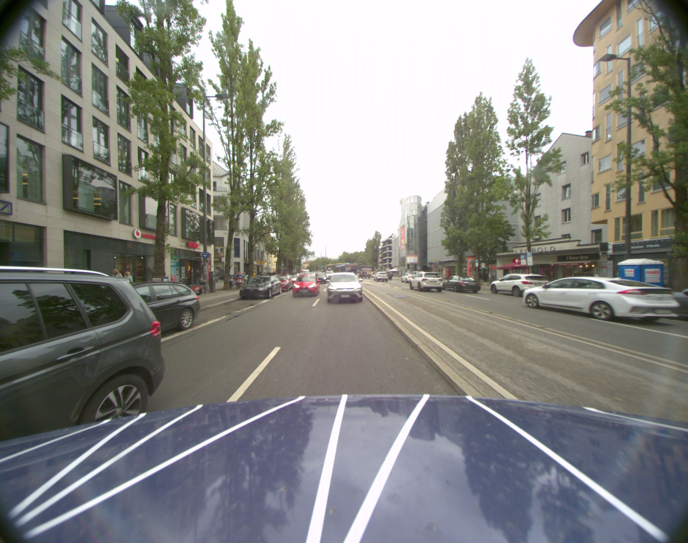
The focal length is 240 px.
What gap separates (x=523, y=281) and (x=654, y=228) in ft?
41.1

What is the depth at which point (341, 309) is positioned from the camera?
35.4ft

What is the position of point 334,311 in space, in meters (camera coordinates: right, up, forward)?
(-0.48, -1.58, 10.31)

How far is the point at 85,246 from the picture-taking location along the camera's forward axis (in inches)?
594

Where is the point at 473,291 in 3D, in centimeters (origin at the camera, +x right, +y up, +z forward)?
(976, -132, 1846)

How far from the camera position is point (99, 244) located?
1606 cm

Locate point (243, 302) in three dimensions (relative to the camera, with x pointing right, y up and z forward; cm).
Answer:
(-596, -166, 1410)

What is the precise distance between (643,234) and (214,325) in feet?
97.8

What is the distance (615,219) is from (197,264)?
41.7 meters

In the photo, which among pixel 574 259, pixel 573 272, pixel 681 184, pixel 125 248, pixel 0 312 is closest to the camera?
pixel 0 312

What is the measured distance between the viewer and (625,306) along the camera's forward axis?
7.28m

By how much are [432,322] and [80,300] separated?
7.24 metres

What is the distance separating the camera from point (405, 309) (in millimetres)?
9682

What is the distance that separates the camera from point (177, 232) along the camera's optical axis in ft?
80.2

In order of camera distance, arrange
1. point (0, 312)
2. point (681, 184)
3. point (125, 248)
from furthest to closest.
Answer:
point (125, 248)
point (681, 184)
point (0, 312)

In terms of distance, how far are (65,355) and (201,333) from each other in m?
5.61

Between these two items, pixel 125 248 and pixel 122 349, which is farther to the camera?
pixel 125 248

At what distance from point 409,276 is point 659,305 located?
29.8 metres

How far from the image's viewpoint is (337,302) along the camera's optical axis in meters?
13.1

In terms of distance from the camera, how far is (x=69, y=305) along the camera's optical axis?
2042 mm

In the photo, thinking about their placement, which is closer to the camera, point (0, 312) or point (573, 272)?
point (0, 312)

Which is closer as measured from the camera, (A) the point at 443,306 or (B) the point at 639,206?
(A) the point at 443,306

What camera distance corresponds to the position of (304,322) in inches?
330
